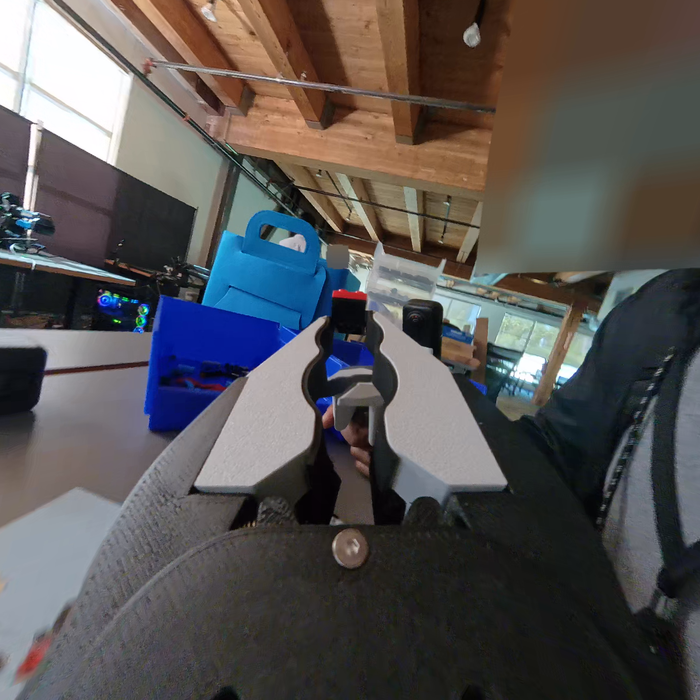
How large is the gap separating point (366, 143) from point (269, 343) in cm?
416.4

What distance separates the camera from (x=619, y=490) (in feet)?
0.823

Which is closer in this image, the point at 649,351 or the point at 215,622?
the point at 215,622

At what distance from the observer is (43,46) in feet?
8.770

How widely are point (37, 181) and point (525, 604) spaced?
4.342 meters

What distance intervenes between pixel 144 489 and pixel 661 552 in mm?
316

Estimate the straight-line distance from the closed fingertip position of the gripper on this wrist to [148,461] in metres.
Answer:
0.229

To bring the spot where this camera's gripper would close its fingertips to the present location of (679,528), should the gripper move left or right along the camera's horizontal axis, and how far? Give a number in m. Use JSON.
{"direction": "right", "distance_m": 0.221}

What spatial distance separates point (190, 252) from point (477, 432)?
18.039 feet

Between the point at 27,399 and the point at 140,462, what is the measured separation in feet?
0.404

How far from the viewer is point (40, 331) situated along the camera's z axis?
1.478 feet

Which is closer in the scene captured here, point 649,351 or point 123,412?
point 649,351

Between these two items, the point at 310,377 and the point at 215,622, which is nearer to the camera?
the point at 215,622

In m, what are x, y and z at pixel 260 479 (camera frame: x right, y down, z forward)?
(-0.020, 0.029, 0.065)

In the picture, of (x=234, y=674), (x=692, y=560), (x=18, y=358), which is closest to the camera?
(x=234, y=674)

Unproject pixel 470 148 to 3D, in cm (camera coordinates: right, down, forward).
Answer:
(143.4, -238.5, 348.4)

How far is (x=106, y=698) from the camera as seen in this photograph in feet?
0.120

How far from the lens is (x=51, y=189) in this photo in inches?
113.28

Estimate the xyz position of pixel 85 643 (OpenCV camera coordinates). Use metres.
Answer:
(-0.039, 0.043, 0.043)

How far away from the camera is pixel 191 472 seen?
0.067m

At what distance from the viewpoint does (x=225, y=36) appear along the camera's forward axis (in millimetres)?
3260

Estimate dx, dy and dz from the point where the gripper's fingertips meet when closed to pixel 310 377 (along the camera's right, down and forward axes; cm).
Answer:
(-1.3, 2.5, -5.5)

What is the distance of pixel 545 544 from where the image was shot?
0.178ft

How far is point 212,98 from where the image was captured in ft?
13.283

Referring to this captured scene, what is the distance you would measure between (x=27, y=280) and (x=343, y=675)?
434.5 cm

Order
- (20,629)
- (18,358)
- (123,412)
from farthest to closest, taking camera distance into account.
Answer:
(123,412)
(18,358)
(20,629)

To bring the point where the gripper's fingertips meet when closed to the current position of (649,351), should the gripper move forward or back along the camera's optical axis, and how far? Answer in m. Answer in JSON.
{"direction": "forward", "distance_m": 0.104}
